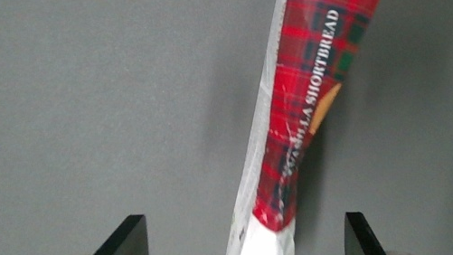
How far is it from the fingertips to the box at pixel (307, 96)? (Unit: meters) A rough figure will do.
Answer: 0.07m
